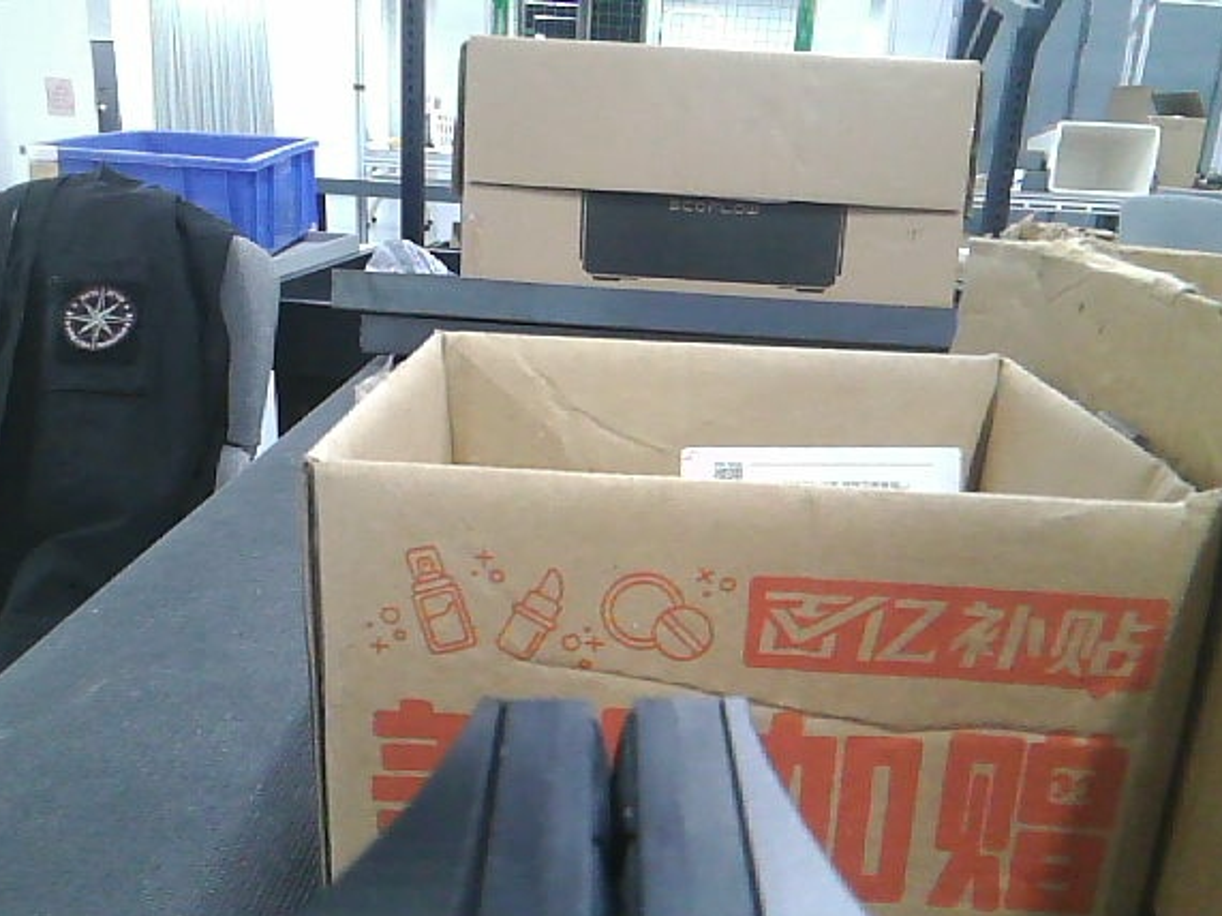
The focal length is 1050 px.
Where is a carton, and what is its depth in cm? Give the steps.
Position in the image: (961, 664)
Edges: (308, 535), (1175, 736)
Size in pixels = √((1175 − 308)² + (736 − 535)²) = 890 px
Real size ≈ 20.0 cm
Distance = focal length × real size ÷ size in pixels = 1050 × 20.0 ÷ 890 = 23.6 cm
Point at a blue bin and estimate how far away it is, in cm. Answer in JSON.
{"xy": [257, 180], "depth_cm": 164.3}
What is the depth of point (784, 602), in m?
0.232
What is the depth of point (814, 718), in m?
0.240
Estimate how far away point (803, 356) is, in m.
0.374
